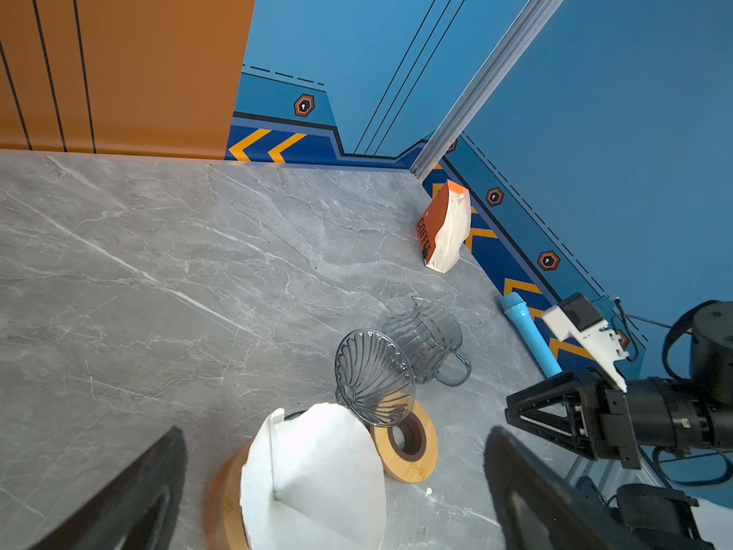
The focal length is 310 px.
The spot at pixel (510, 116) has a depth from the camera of 0.788 metres.
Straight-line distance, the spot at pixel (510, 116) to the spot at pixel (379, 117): 0.328 metres.
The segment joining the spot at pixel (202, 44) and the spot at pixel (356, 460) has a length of 0.526 metres.
